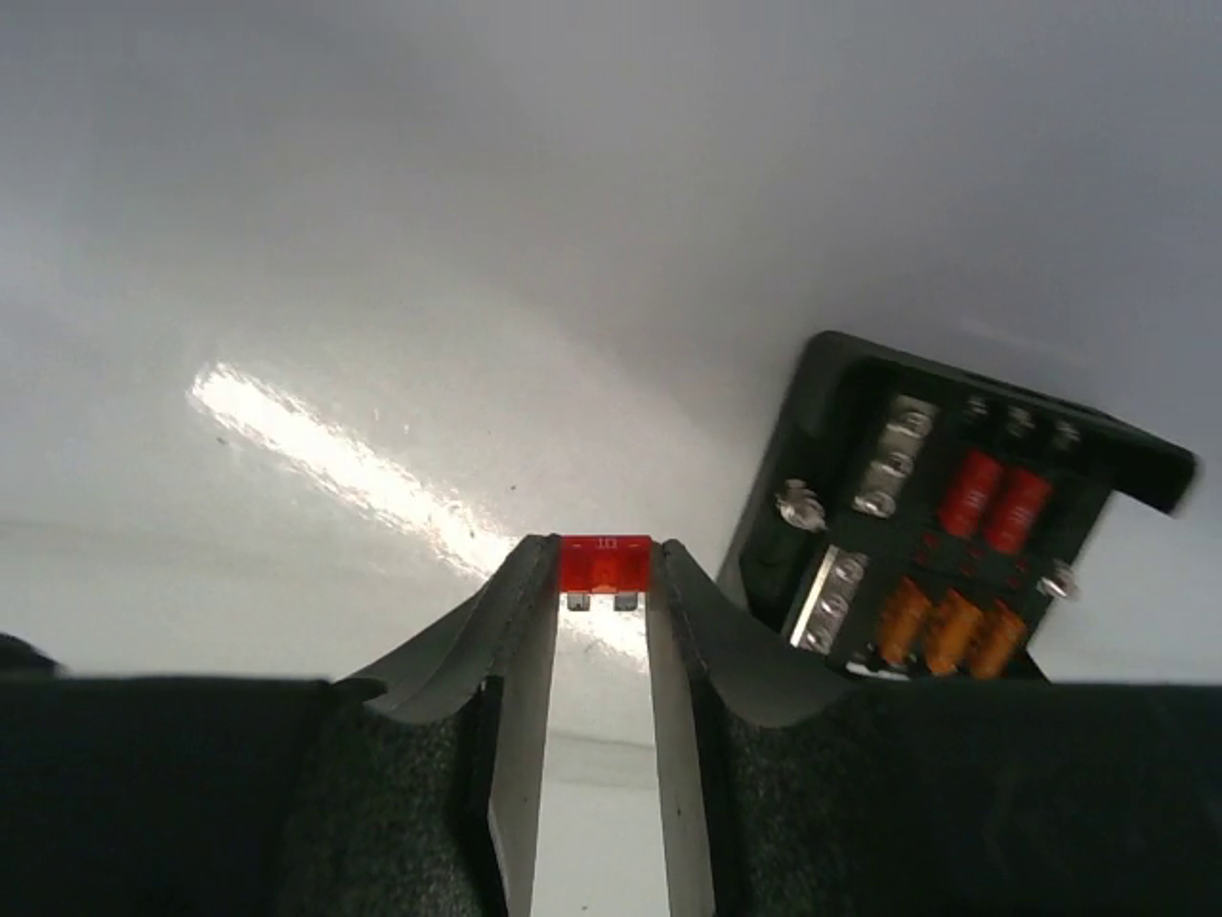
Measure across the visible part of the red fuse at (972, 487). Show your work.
Actual size ≈ 1.9 cm
Endpoints: (950, 531), (989, 456)
Size in the image = √((989 - 950)² + (531 - 456)²) = 85 px
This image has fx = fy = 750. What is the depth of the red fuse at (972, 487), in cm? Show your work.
Depth = focal length × actual size / size in the image = 750 × 1.9 / 85 = 16.8 cm
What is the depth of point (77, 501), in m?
0.207
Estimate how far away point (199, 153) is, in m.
0.176
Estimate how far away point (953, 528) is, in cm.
17.2
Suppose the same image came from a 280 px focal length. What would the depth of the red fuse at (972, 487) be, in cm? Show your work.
Depth = focal length × actual size / size in the image = 280 × 1.9 / 85 = 6.3 cm
